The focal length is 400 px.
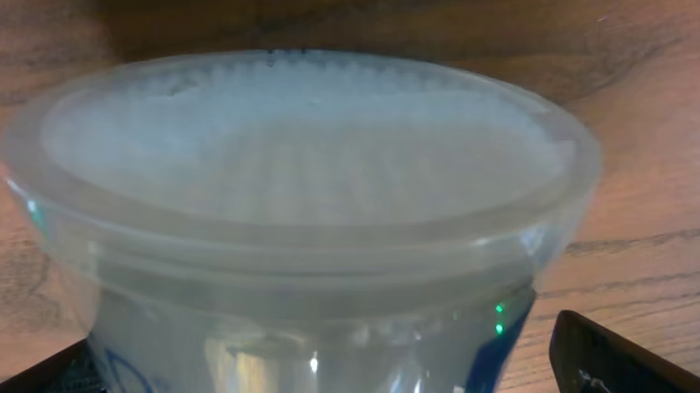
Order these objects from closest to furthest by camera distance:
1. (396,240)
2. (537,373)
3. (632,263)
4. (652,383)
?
(652,383) < (396,240) < (632,263) < (537,373)

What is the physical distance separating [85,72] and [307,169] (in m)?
0.059

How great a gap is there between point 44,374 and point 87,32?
2.91 inches

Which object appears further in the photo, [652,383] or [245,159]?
[245,159]

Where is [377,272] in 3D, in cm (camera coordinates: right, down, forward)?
(0.8, 2.2, 11.7)

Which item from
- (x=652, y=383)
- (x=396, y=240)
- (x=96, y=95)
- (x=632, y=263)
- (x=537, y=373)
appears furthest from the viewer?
(x=537, y=373)

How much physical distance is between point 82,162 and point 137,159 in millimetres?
14

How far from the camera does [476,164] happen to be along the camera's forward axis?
11.6cm

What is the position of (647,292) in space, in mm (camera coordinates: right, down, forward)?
(107, 35, 146)

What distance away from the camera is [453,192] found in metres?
0.118

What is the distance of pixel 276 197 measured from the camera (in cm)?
11.2

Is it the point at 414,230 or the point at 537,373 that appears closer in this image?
the point at 414,230

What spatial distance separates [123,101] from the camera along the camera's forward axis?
99mm

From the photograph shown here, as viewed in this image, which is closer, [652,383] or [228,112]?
[652,383]

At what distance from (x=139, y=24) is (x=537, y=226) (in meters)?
0.124

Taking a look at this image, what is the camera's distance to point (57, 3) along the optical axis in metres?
0.089

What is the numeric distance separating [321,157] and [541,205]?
69 millimetres

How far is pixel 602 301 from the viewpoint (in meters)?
0.146

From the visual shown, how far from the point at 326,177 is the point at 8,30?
3.22 inches

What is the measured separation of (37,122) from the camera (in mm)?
100

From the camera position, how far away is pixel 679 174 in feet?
0.407

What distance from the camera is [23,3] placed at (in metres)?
0.089

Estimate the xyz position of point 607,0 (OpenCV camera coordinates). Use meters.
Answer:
(0.063, -0.048, 0.100)
